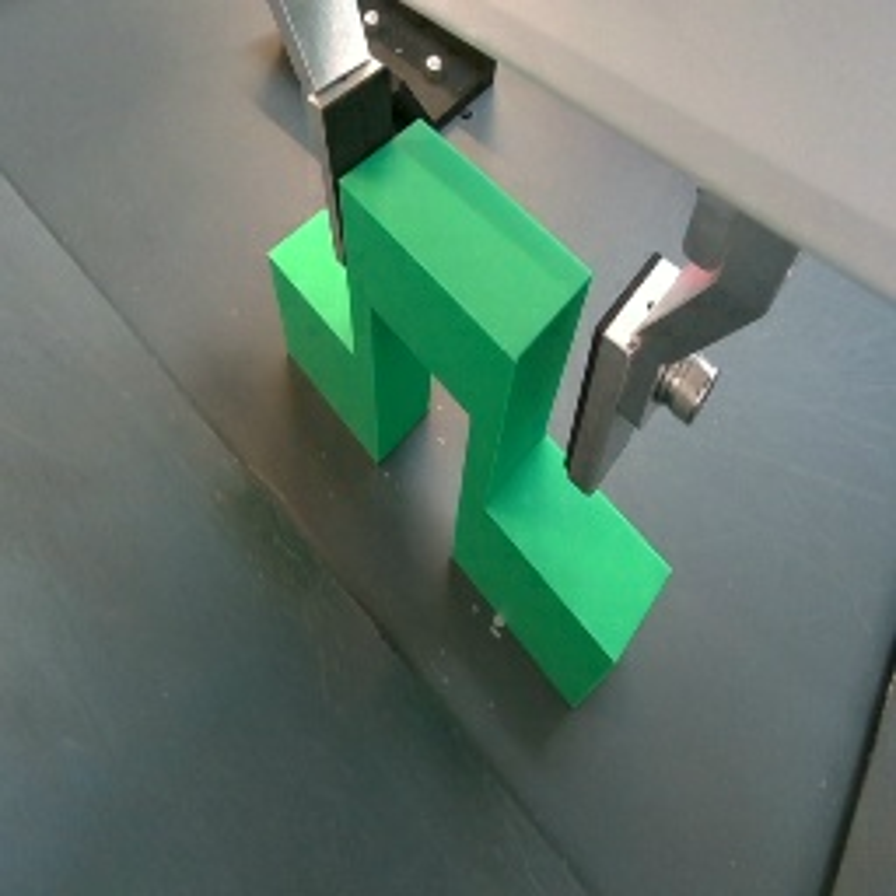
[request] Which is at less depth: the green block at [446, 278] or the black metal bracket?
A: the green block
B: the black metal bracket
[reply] A
